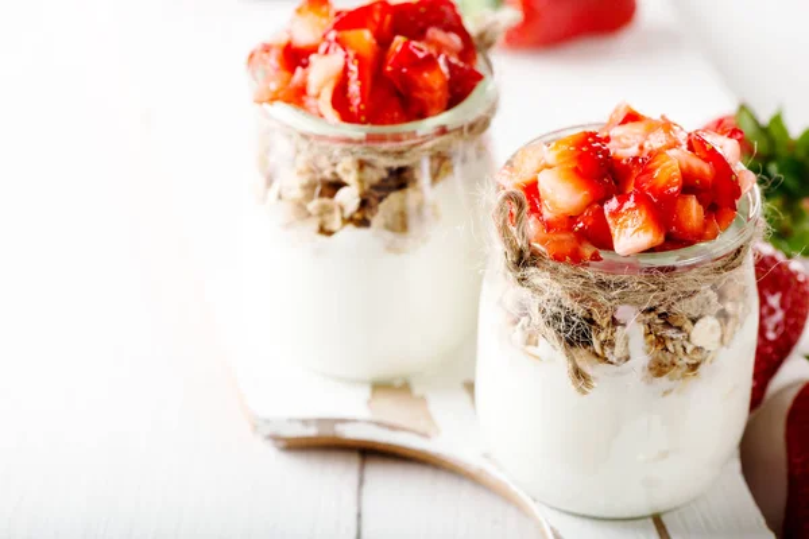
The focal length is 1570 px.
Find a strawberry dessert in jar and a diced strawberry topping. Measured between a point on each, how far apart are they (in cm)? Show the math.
Strawberry dessert in jar: pixel (618, 315), depth: about 39.7 cm
Diced strawberry topping: pixel (630, 187), depth: about 39.3 cm
Gap in the image plane: about 3.2 cm
Depth gap = 39.7 - 39.3 = 0.4 cm
Straight-line distance = sqrt(gap in the image plane^2 + depth gap^2) = sqrt(3.2^2 + 0.4^2) = 3.2 cm
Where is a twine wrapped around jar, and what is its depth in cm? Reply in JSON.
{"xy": [602, 293], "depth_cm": 39.1}
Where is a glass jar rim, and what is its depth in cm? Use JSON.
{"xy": [682, 255], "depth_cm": 39.0}
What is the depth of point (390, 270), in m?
0.460
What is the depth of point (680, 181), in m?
0.384
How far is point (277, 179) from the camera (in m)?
0.459
